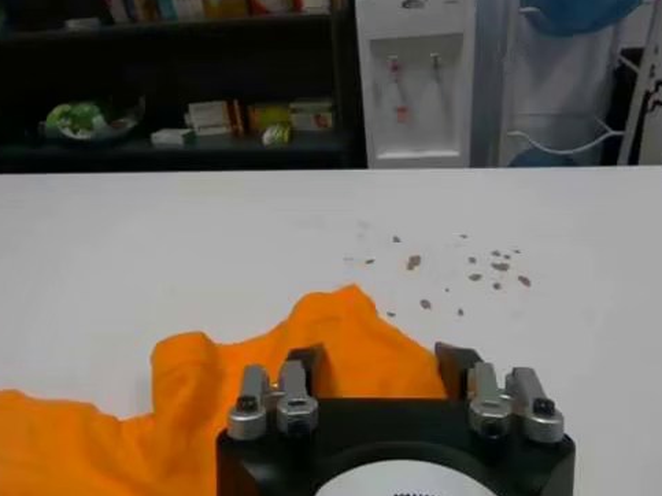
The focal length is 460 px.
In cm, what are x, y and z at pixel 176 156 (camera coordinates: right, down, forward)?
(-52.5, -31.0, 158.1)

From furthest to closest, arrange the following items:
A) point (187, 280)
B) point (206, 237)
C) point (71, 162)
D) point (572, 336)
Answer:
point (71, 162)
point (206, 237)
point (187, 280)
point (572, 336)

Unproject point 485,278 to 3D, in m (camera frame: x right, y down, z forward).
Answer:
(0.098, 0.019, 0.281)

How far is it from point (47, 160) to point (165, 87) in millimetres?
497

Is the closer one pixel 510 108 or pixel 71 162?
pixel 510 108

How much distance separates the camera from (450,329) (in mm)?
249

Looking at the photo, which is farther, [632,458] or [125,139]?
[125,139]

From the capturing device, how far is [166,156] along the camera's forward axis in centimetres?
158.9

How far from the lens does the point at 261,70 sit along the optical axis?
1615 millimetres

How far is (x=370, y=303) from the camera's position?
26.1 centimetres

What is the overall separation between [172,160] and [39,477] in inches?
59.07

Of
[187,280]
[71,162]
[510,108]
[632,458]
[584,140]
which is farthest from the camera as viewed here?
[71,162]

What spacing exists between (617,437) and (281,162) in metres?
1.38

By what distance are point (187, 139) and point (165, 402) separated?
4.982 ft

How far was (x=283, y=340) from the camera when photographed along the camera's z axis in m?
0.25

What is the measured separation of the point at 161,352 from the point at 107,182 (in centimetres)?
32.9

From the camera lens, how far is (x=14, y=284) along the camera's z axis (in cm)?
34.7

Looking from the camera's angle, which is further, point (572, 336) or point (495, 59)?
point (495, 59)

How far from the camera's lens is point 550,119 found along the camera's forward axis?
150.3cm

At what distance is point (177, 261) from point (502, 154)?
1.21m

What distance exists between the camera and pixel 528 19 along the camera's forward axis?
1156mm

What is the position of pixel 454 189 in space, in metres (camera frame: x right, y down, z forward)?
(0.107, -0.050, 0.386)

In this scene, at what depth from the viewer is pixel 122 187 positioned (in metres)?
0.48
